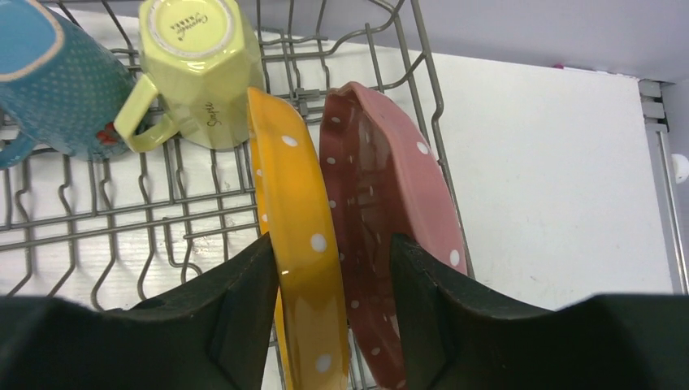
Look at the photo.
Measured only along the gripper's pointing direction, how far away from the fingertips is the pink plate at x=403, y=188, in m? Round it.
0.01 m.

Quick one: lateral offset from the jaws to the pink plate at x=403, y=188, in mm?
27 mm right.

